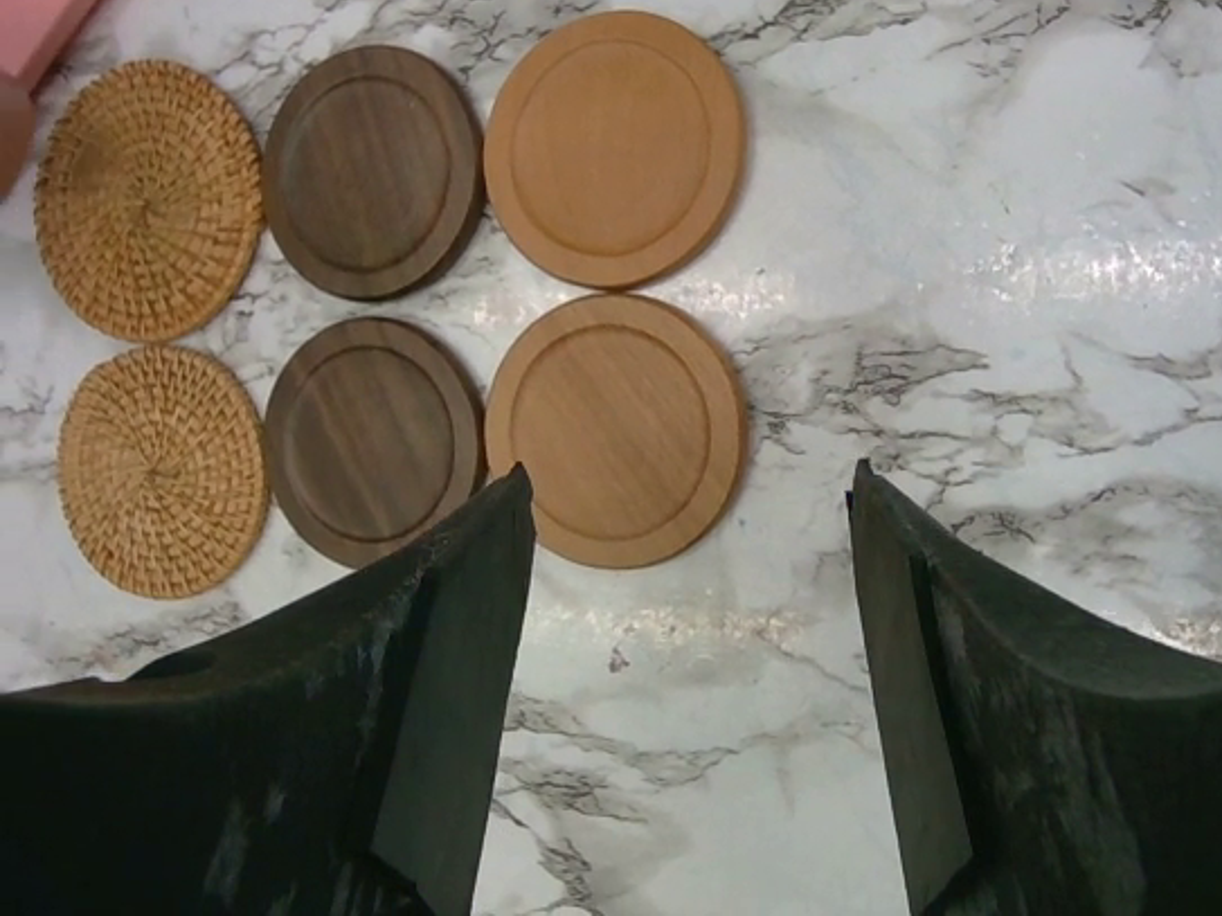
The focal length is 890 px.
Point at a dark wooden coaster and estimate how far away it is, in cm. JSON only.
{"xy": [372, 149], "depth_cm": 30.8}
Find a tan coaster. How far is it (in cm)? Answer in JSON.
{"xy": [617, 403], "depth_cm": 28.7}
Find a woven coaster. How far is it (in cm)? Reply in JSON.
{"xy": [147, 185], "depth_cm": 33.4}
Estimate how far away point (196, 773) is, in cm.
5.5
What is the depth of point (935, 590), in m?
0.094
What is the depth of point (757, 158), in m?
0.281
